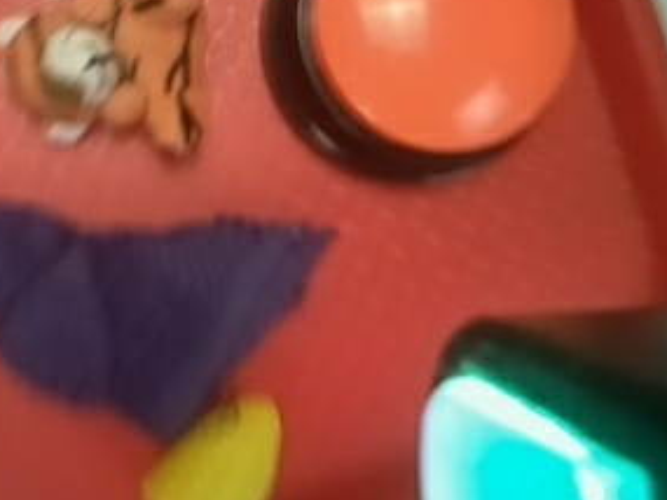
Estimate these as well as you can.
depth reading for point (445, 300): 249 millimetres
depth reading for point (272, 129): 233 millimetres
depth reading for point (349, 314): 242 millimetres
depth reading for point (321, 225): 238 millimetres
